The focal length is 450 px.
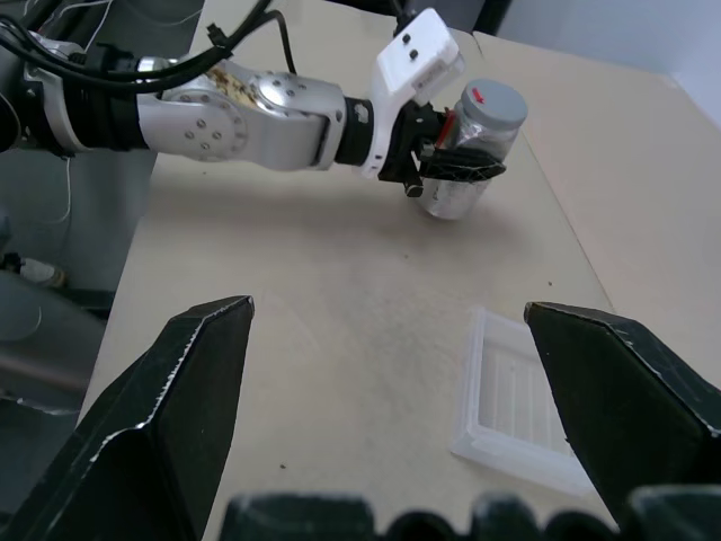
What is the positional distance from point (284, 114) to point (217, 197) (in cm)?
10.8

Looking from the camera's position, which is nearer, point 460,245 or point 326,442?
point 326,442

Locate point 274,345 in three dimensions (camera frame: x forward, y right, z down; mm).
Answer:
(291, -52, 48)

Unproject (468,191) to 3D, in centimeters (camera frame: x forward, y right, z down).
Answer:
(36.0, 9.2, -6.5)

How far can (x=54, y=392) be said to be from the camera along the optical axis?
0.428 m

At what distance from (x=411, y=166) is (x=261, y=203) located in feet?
0.406

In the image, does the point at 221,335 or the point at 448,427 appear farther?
the point at 448,427

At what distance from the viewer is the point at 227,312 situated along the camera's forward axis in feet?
0.280

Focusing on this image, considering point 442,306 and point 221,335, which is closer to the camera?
point 221,335

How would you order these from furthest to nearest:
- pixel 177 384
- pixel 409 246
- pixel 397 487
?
pixel 409 246, pixel 397 487, pixel 177 384

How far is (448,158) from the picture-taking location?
323 mm

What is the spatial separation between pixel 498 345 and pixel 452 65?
0.635ft

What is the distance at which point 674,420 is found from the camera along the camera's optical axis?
60 mm

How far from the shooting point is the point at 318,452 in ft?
0.833

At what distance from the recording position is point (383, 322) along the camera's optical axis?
321mm

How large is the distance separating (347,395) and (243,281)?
107 mm

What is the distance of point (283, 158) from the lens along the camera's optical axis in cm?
30.1

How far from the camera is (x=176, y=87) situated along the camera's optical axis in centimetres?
25.8

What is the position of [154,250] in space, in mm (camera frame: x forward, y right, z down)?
(307, -138, -14)

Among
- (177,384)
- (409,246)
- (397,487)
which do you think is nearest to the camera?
(177,384)

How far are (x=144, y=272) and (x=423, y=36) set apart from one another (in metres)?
0.234

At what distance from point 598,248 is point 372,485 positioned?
12.78 inches

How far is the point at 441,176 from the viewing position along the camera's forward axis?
1.107 ft
